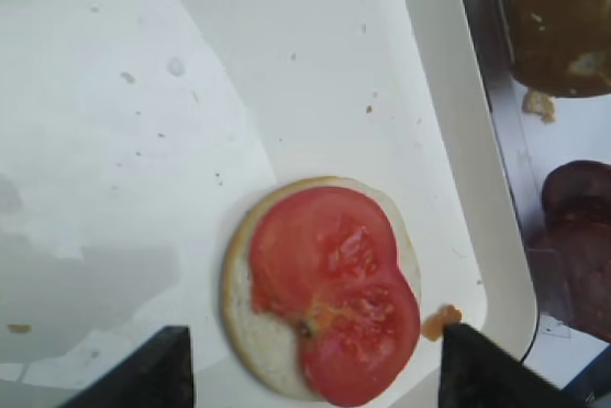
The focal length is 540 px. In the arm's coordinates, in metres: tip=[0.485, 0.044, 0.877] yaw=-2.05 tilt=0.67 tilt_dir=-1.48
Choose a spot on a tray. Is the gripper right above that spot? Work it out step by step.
Tray: at (129, 125)
Where the gripper would land: (176, 310)
Offset right in the picture ≈ -0.016 m
Offset up in the picture ≈ 0.065 m
Picture right, in the arm's axes = (cos(yaw), sin(yaw)) = (cos(-2.05), sin(-2.05)) = (-0.461, -0.887)
Picture up, in the arm's axes = (-sin(yaw), cos(yaw)) = (0.887, -0.461)
Move = offset right × picture right + offset up × picture up = -0.016 × (-0.461, -0.887) + 0.065 × (0.887, -0.461) = (0.065, -0.016) m
Target = tip + move = (0.485, 0.044) + (0.065, -0.016) = (0.550, 0.028) m
Distance to move = √(0.065² + (-0.016)²) = 0.067 m
Lined up (within 0.02 m)? 0.067 ≥ 0.02, so no
